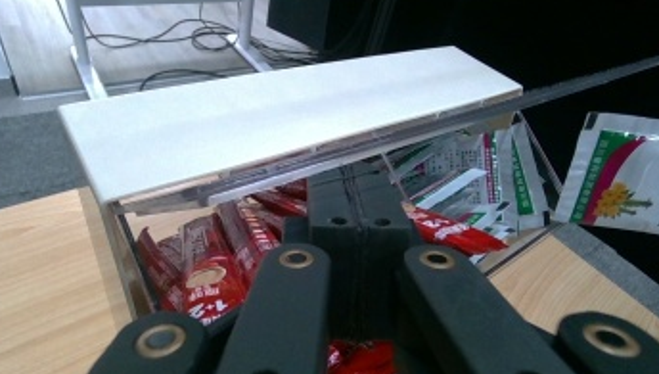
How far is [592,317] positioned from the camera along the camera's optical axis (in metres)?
0.064

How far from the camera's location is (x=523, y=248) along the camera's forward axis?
25.4cm

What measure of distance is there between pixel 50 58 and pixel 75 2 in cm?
34.9

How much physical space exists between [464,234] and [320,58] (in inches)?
80.77

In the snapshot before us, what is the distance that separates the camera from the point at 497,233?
25.6cm

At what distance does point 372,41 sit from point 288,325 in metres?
1.726

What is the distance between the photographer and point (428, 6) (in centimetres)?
140.5

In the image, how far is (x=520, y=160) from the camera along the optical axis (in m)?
0.272

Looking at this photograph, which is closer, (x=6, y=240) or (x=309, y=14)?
(x=6, y=240)

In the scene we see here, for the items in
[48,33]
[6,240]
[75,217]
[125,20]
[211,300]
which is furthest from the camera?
[125,20]

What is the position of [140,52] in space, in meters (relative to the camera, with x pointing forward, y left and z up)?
(1.921, 0.879, 0.623)

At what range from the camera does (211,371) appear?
2.46 inches

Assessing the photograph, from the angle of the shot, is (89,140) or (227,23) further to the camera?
(227,23)

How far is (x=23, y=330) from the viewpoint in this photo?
0.334 metres

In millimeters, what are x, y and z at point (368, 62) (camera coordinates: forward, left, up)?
(264, -24, 78)

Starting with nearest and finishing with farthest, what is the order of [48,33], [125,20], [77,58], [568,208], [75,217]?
1. [568,208]
2. [75,217]
3. [77,58]
4. [48,33]
5. [125,20]

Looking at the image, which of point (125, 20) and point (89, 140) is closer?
point (89, 140)

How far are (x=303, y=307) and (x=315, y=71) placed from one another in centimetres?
19.4

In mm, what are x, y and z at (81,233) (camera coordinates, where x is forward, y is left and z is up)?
(418, 257, -48)

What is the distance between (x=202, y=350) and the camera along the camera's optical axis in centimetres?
5.9

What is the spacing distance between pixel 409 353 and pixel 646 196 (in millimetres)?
236

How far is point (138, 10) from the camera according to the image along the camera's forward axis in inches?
87.78

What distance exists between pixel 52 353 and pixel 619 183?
0.427 metres
